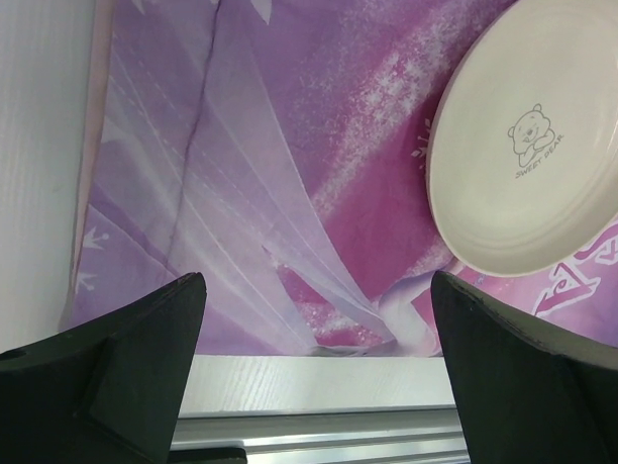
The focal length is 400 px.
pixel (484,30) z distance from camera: 23.3 cm
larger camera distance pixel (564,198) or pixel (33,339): pixel (564,198)
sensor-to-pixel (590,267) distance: 36.9 cm
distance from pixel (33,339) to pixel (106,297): 4.9 cm
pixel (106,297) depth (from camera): 23.3 cm
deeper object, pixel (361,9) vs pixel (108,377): pixel (361,9)
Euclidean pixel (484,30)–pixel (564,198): 15.7 cm
